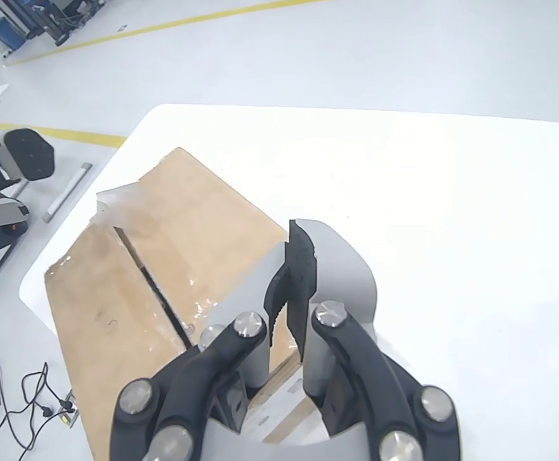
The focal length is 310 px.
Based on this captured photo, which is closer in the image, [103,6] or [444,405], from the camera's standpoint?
[444,405]

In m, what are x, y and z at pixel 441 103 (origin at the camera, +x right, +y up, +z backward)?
(0.689, 0.547, -1.281)

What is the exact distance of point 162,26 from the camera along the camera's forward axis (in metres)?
2.961

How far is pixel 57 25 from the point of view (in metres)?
4.155

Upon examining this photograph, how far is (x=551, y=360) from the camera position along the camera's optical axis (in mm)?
267

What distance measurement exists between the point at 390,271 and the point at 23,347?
1.899m

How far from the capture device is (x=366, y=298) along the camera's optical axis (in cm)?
9.4

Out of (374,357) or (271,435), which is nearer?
(374,357)

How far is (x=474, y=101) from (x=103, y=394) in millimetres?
1519

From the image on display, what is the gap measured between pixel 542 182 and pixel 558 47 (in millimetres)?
1409

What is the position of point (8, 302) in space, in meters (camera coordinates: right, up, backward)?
(-1.576, -0.419, -1.719)

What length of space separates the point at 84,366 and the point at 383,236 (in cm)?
36.4

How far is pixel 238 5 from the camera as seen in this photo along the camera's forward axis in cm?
255.0

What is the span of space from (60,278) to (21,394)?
4.995ft

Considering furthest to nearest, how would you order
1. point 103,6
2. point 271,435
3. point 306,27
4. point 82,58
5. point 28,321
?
point 103,6 > point 82,58 > point 306,27 > point 28,321 > point 271,435

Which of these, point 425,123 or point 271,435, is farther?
point 425,123

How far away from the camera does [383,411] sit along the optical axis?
61 mm

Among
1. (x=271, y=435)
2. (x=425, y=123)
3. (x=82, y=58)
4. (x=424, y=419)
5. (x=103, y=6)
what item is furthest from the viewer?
(x=103, y=6)

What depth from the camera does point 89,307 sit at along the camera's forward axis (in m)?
0.315

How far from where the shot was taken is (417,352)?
32.0cm

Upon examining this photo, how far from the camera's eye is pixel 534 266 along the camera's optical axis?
31.3 centimetres

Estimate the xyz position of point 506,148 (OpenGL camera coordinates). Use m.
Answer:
(0.304, 0.111, -0.392)

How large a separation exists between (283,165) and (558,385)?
0.472 meters
